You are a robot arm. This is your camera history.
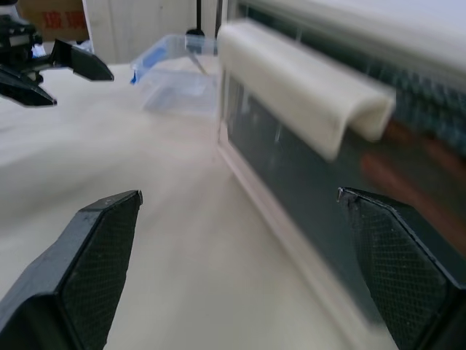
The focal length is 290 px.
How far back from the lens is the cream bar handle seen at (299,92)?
13 centimeters

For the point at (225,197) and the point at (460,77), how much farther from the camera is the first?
19 centimeters

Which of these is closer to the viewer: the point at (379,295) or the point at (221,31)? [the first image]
the point at (379,295)

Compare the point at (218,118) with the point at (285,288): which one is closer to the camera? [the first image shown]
the point at (285,288)

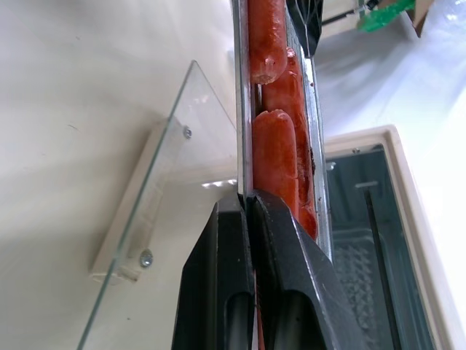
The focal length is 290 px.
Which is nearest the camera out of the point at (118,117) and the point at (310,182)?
the point at (310,182)

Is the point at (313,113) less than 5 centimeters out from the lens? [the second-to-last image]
nope

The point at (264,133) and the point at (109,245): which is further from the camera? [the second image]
the point at (109,245)

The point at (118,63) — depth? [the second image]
26 centimeters

